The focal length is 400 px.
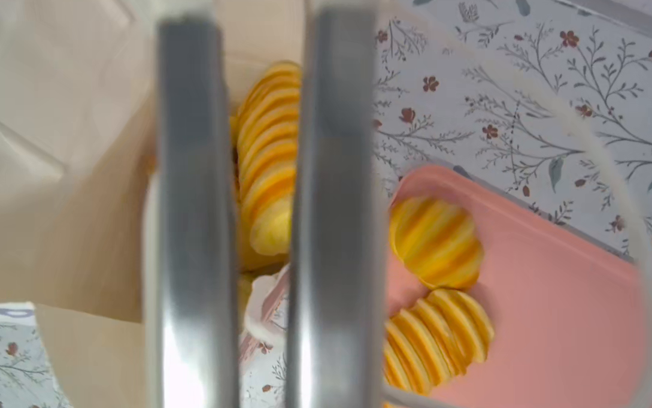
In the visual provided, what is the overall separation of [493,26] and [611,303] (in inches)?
10.99

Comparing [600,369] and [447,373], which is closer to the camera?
[447,373]

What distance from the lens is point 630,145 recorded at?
0.447m

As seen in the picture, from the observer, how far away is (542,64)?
46.6cm

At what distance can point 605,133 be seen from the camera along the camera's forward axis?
449 millimetres

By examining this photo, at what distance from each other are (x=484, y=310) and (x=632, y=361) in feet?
0.455

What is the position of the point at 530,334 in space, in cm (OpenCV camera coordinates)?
(17.7, 11.0, 38.0)

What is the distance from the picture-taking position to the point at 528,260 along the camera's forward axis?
400 mm

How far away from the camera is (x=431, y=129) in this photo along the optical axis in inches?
17.15

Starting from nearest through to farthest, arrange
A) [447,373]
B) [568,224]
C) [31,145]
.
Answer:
1. [31,145]
2. [447,373]
3. [568,224]

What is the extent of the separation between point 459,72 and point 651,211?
8.41 inches

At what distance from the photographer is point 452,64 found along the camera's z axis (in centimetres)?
45.9

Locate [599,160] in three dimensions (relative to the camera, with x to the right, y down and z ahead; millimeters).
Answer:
(255, -35, 440)

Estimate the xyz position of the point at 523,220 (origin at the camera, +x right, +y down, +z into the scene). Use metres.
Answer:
(0.179, 0.017, 0.411)

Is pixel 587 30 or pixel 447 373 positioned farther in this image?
pixel 587 30

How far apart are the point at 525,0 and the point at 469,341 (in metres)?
0.345

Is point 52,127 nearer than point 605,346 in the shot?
Yes

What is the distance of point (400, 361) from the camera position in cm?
32.5

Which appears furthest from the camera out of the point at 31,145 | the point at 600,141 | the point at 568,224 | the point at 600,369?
the point at 600,141

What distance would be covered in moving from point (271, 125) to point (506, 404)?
30.1 cm

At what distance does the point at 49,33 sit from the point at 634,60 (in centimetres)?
52.5

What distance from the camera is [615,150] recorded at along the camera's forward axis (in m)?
0.445

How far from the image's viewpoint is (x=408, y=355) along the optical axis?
12.84 inches
